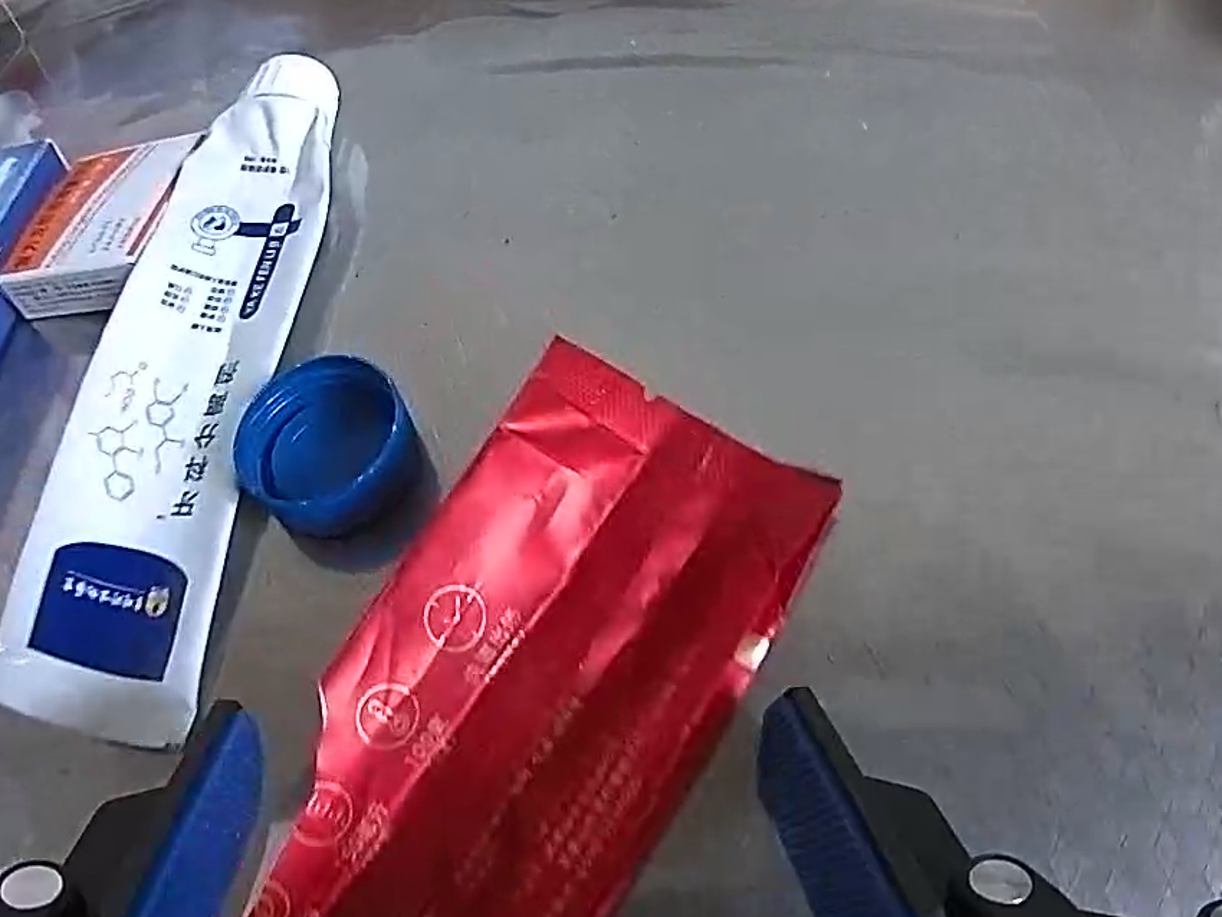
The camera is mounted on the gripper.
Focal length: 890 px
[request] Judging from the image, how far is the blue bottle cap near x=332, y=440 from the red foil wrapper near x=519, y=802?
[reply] 72 millimeters.
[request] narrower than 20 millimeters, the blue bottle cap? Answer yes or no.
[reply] No.
